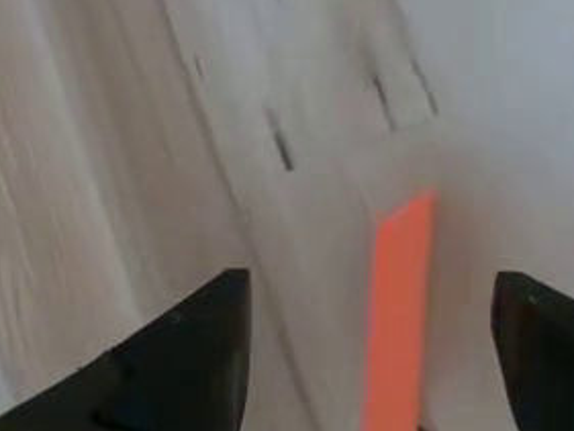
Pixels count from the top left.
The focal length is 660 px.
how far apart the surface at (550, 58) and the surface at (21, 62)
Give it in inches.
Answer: Approx. 5 inches.
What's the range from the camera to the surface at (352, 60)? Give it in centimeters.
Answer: Approx. 16 centimeters.
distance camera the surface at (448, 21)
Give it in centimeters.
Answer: Approx. 15 centimeters.
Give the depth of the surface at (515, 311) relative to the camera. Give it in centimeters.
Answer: Approx. 9 centimeters.
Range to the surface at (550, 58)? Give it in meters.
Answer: Approx. 0.14 meters.
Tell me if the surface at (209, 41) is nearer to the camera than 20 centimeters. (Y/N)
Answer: Y.
